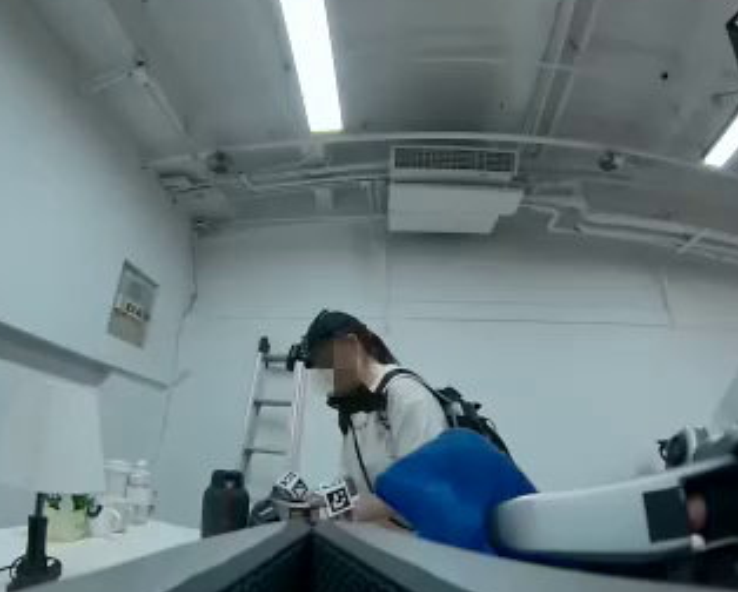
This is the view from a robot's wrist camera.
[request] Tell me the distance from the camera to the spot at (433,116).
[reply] It's about 2.59 meters away.
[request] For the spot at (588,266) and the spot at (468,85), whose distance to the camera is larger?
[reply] I'd go with the spot at (588,266).
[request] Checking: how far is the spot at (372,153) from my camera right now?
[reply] 2.83 meters, roughly.
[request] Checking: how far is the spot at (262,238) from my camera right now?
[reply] About 3.14 meters.
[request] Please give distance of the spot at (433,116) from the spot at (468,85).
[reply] About 0.34 meters apart.
